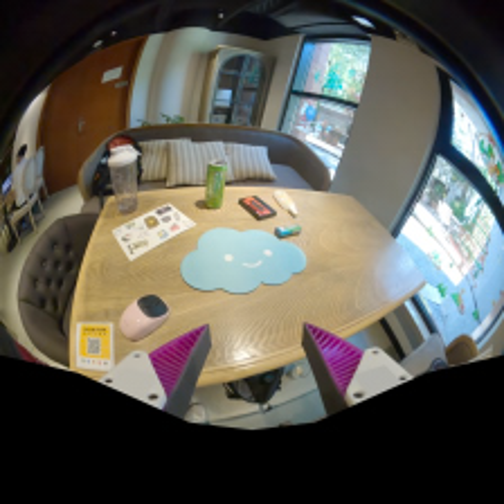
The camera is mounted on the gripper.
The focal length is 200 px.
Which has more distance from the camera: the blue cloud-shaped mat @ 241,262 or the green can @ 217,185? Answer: The green can.
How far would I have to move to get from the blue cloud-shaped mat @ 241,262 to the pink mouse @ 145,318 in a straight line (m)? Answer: 0.26m.
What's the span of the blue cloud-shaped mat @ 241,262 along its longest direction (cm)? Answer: 30cm.
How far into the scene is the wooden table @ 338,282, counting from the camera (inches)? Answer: 19in.
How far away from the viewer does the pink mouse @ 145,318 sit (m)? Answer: 0.29m.
